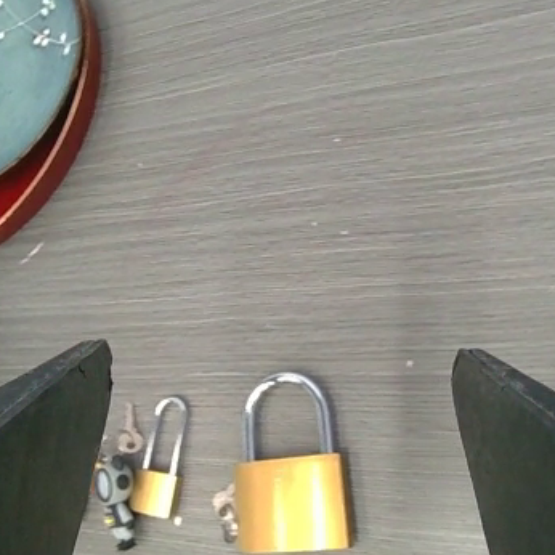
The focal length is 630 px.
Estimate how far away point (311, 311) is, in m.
0.385
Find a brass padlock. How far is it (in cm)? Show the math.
Pixel: (292, 509)
Edges: (283, 372), (295, 550)
Size in the image = sqrt((295 - 283)^2 + (550 - 372)^2) = 178 px
True size ≈ 9.8 cm
Distance from the camera = focal length * true size / size in the image = 630 * 9.8 / 178 = 34.7 cm
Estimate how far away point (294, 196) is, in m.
0.409
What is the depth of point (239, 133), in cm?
43.8
